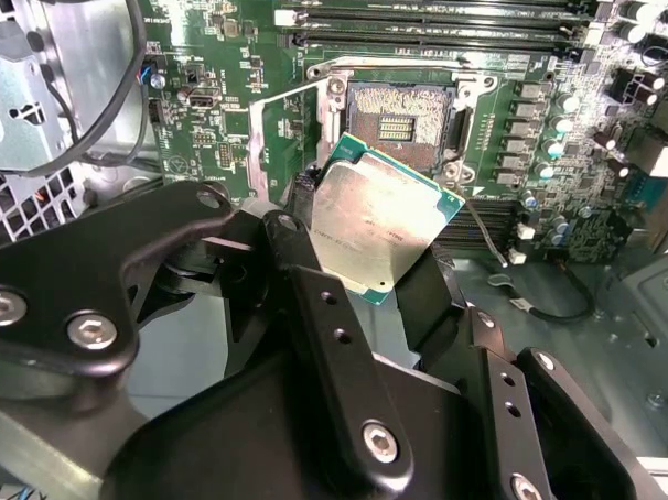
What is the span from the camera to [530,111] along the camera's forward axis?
0.785 ft

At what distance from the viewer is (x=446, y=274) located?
0.451 ft

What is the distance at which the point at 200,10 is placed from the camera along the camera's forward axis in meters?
0.220

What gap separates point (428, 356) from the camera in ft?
0.407

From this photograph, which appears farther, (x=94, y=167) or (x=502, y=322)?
(x=94, y=167)

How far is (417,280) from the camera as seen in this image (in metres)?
0.149

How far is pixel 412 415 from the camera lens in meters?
0.080

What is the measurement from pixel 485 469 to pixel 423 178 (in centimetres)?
8.9

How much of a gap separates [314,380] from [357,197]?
79mm

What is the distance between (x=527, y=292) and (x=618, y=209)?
0.256 ft

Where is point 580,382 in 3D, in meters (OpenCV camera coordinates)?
(0.128, 0.069, 0.225)

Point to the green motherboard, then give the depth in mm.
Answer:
(221, 122), 254 mm

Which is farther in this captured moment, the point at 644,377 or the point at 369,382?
the point at 644,377

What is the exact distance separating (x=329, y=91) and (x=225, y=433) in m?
0.207

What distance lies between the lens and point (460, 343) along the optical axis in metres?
0.113

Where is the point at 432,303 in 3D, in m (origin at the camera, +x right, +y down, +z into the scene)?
(0.031, 0.017, 0.136)

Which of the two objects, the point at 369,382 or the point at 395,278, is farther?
the point at 395,278

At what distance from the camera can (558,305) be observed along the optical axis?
0.270 meters
